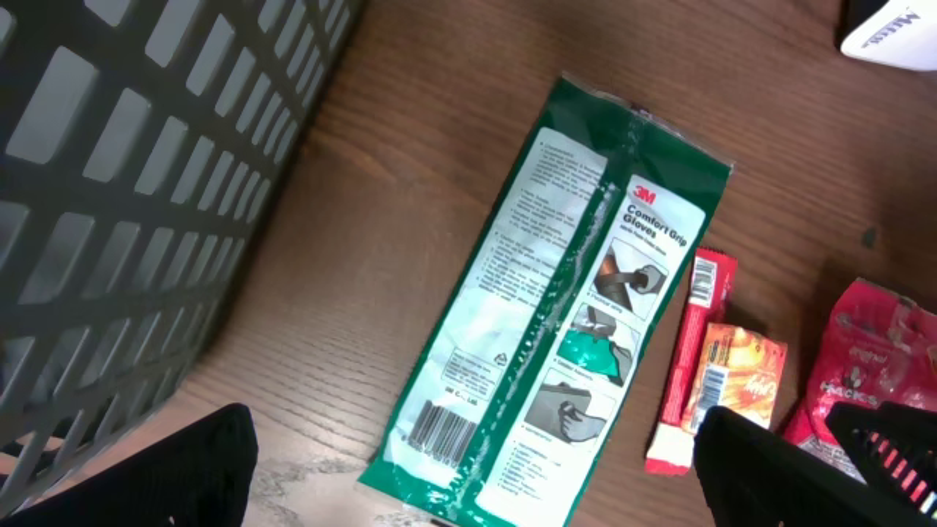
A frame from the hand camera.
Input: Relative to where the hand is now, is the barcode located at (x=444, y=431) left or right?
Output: left
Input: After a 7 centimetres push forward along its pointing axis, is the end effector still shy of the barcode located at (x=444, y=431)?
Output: Yes
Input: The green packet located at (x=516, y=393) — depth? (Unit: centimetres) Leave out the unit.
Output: 30.7
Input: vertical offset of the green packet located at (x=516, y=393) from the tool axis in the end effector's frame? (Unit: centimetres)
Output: down by 13.7
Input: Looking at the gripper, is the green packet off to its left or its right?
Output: right
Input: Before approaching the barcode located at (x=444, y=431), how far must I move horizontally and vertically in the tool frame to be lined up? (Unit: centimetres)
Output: left by 1.7, then down by 15.6
